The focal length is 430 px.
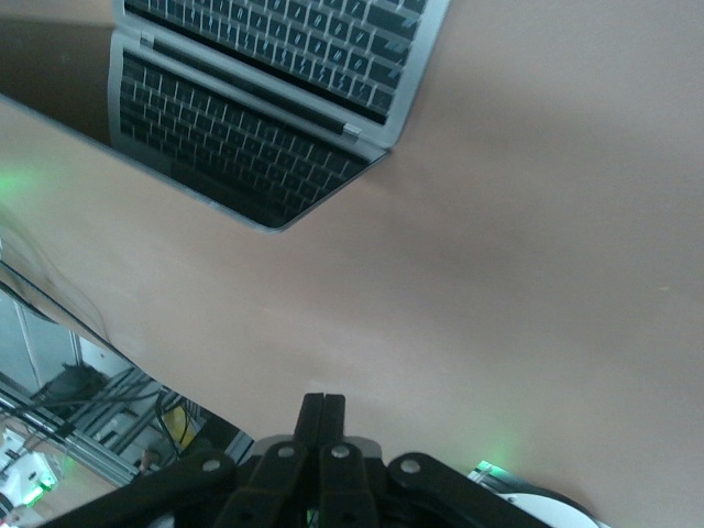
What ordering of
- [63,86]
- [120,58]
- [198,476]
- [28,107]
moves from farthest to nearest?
[120,58] > [63,86] > [28,107] > [198,476]

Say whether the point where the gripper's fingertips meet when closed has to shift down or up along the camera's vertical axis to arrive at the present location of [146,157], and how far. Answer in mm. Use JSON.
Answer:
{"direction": "up", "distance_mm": 123}

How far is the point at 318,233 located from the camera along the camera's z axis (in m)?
0.457

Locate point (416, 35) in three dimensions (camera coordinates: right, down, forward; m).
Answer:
(0.046, -0.174, 0.319)

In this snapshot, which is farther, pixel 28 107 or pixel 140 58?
pixel 140 58

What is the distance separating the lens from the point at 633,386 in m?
0.408

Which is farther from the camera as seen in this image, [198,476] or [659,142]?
[659,142]

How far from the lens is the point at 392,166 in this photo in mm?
387

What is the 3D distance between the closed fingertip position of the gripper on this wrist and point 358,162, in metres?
0.221

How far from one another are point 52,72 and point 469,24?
29.2 centimetres

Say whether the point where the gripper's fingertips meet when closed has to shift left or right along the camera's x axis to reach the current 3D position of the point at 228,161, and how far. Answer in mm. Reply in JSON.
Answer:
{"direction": "left", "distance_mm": 72}

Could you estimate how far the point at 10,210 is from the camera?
657mm

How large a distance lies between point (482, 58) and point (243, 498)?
328mm

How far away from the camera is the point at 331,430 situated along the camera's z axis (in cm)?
13.1

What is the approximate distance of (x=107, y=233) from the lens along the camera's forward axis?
59.3 cm

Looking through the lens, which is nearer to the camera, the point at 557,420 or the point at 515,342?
the point at 515,342

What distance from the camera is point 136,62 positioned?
371 mm

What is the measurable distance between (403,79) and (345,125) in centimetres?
6.4

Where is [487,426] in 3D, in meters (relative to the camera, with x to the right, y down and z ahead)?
(0.159, 0.192, 0.506)

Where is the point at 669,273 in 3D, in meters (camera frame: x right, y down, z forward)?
(0.257, 0.006, 0.345)

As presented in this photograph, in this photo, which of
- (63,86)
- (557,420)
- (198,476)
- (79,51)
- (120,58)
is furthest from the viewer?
(557,420)

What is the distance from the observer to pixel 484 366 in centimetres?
46.3

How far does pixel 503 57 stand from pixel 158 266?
19.41 inches

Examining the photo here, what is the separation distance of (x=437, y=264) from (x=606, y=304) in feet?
0.506

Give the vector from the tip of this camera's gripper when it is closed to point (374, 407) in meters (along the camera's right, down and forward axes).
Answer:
(0.037, 0.129, 0.402)

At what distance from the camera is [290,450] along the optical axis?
0.117 metres

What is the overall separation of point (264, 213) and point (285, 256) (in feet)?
0.876
